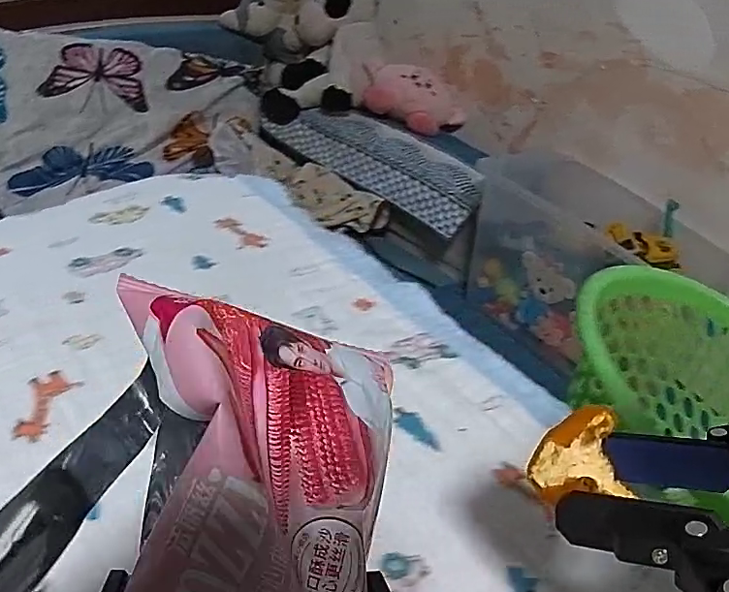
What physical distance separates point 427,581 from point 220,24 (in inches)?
53.85

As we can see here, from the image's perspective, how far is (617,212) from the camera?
3.457 ft

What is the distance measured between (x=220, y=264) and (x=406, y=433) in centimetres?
18.6

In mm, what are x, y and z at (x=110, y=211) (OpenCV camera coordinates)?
(-200, -75, 452)

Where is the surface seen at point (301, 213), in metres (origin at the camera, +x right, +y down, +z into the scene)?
(-0.051, -0.070, 0.502)

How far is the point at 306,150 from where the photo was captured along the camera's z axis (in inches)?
49.98

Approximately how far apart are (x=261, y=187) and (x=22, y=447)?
34.3 cm

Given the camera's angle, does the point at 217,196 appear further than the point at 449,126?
No

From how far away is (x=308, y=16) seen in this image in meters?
1.24

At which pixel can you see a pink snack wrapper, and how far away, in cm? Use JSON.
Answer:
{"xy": [258, 553], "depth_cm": 9.4}

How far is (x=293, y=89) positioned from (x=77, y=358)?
1110 millimetres

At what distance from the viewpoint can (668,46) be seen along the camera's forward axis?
2.984ft

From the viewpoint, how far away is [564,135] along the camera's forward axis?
3.660 ft

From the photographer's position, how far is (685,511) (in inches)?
5.88

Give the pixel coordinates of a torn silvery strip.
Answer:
(30,544)

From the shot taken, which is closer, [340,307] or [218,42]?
[340,307]

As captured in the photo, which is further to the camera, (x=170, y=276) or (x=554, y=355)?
(x=554, y=355)

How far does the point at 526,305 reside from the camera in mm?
946

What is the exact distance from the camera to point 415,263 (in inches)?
44.56
